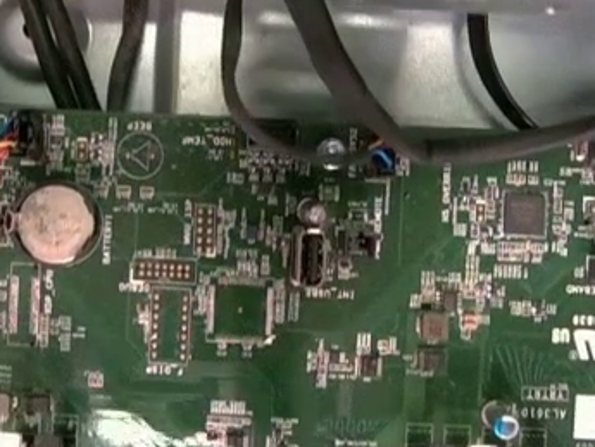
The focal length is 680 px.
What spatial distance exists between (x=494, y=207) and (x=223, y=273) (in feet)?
0.242

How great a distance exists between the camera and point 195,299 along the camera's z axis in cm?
17.9

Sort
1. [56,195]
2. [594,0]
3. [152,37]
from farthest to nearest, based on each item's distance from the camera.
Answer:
[152,37] → [56,195] → [594,0]

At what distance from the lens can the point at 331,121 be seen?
194 millimetres

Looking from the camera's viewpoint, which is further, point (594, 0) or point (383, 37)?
point (383, 37)

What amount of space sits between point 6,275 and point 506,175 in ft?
0.444

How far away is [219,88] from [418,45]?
0.190 ft

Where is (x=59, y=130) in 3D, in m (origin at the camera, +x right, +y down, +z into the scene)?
(-0.063, -0.025, 0.175)

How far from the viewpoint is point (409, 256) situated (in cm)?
18.5

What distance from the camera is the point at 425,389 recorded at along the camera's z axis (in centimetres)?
18.5

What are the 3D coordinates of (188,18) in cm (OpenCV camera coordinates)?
(-3.1, -5.9, 19.2)

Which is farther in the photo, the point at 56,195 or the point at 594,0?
the point at 56,195

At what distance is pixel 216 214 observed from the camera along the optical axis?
0.588 feet

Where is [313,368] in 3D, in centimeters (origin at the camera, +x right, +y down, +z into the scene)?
(0.4, 3.8, 18.2)

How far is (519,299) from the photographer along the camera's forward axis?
18.8 centimetres

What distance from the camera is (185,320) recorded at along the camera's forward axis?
0.586 feet

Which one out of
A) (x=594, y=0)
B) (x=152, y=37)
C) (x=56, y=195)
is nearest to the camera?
(x=594, y=0)

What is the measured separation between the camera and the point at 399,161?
184 millimetres

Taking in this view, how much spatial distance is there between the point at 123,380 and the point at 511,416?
0.100m

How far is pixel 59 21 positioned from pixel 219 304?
9.0cm

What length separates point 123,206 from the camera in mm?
177

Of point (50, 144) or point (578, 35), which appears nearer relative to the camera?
point (50, 144)
